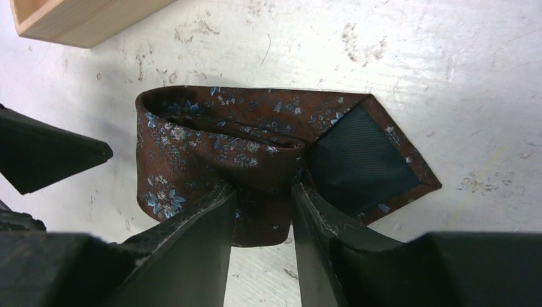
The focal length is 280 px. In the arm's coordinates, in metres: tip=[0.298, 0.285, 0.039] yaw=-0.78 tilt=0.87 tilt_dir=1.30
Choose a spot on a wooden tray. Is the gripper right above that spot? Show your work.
Wooden tray: at (74, 22)
Spot straight below the gripper: (263, 187)
Gap right in the picture ≈ -0.164 m
Gap up in the picture ≈ 0.106 m
Picture right, in the arm's axes = (cos(yaw), sin(yaw)) = (cos(-0.78), sin(-0.78)) = (0.711, -0.703)
Picture up, in the arm's axes = (-sin(yaw), cos(yaw)) = (0.703, 0.711)
Move = gap right × picture right + gap up × picture up = -0.164 × (0.711, -0.703) + 0.106 × (0.703, 0.711) = (-0.042, 0.191) m
Goal = tip + move = (0.298, 0.285) + (-0.042, 0.191) = (0.256, 0.476) m
Length of the move = √((-0.042)² + 0.191²) = 0.196 m
Lined up (within 0.02 m)? 0.196 ≥ 0.02, so no
